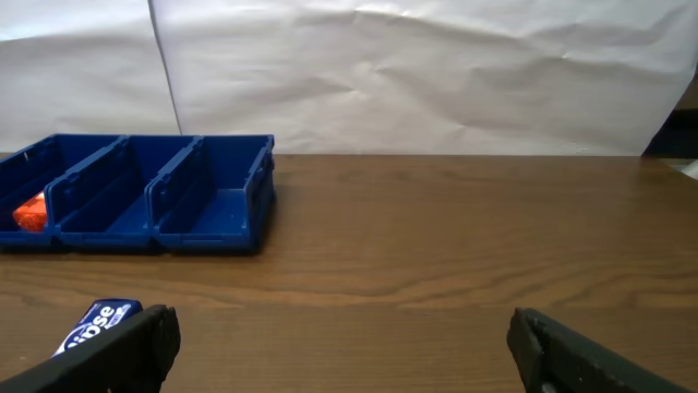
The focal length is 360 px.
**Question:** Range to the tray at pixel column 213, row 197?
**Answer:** 19.0 inches

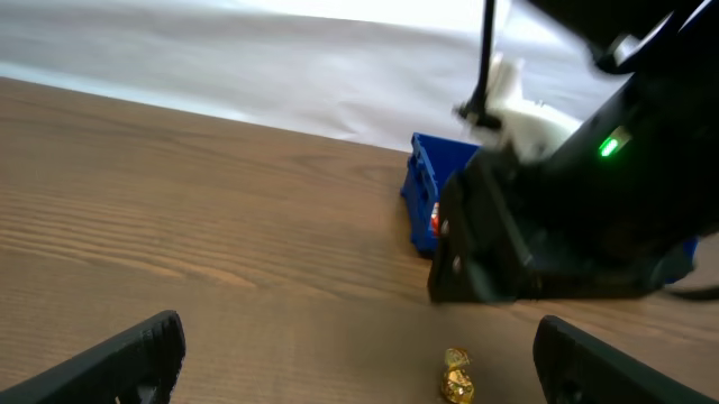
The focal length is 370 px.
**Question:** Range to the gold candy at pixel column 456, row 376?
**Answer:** 10.3 inches

